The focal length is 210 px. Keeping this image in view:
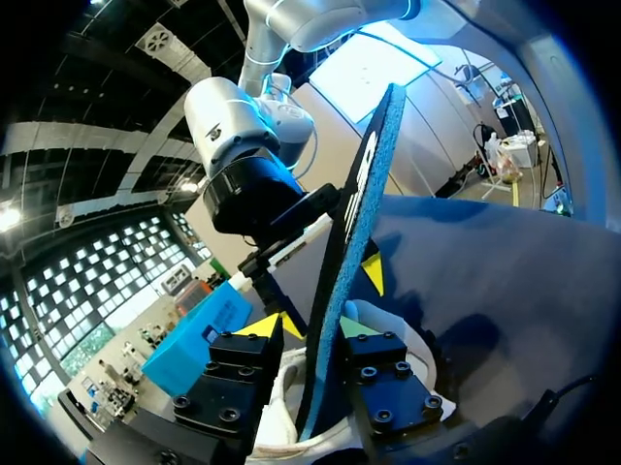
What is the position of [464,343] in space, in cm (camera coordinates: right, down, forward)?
(14.2, 9.7, 12.8)

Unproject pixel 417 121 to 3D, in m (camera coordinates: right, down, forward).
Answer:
(1.195, -1.275, 1.762)

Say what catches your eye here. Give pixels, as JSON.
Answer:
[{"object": "table", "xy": [506, 270]}]

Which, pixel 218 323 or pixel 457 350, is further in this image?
pixel 218 323

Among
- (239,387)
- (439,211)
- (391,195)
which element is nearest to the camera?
(239,387)

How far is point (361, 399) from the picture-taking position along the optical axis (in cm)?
5.0

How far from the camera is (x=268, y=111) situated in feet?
0.89

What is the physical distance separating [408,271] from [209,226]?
258.9 centimetres

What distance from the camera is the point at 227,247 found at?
2.46 metres

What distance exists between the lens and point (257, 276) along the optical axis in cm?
20.7

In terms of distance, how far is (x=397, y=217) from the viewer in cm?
48.5

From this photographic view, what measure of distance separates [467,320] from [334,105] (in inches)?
85.20

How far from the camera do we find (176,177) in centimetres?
636.7

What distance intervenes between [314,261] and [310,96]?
1.88 meters

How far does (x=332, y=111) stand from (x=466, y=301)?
83.34 inches

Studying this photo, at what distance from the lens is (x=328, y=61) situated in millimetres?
1320

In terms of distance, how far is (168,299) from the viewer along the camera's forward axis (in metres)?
6.43

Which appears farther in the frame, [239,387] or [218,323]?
[218,323]
